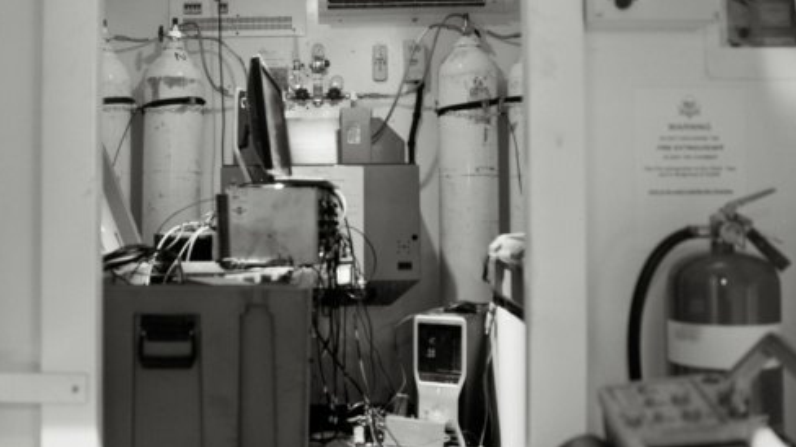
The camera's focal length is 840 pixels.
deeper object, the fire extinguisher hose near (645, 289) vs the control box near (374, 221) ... The control box.
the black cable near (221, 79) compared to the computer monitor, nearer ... The computer monitor.
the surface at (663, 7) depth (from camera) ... 5 ft.
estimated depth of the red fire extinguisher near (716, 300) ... 4 ft.
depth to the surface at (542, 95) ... 5 ft.
